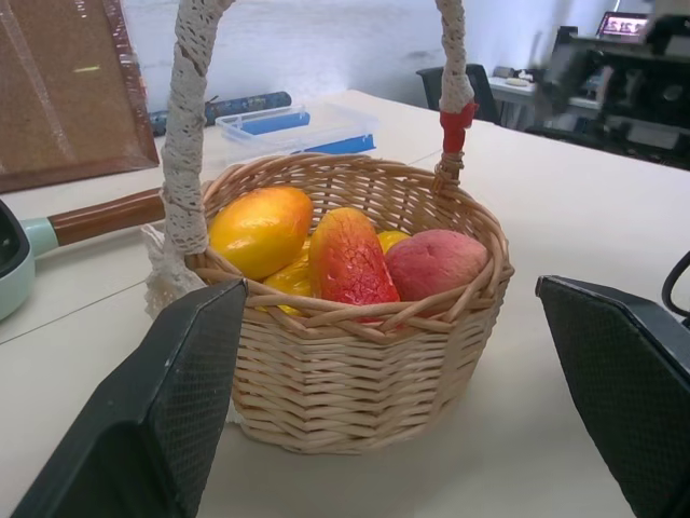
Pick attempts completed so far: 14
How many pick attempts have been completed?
14 pick attempts
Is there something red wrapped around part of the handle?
Yes, on the right side.
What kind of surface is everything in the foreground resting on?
Everything is resting on a smooth white tabletop.
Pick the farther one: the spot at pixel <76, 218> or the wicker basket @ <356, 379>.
The spot at pixel <76, 218>
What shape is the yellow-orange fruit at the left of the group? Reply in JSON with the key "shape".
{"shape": "oval"}
